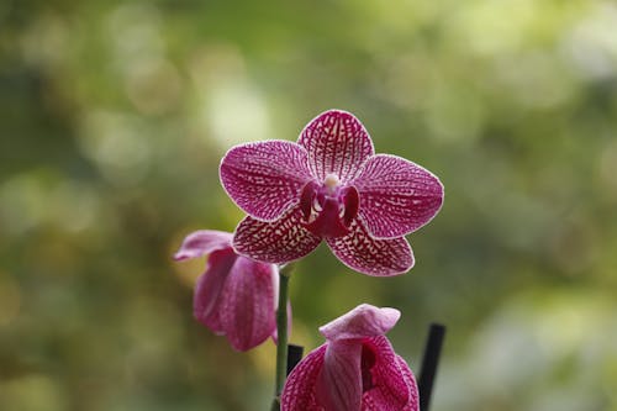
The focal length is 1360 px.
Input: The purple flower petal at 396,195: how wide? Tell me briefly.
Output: 27 mm
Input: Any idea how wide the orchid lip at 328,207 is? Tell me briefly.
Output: Around 19 mm across.
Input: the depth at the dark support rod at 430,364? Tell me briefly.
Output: Around 479 mm.
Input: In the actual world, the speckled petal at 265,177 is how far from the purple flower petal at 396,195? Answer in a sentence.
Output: That's roughly 45 mm.
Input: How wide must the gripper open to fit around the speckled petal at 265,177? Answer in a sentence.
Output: My estimate is 27 mm.
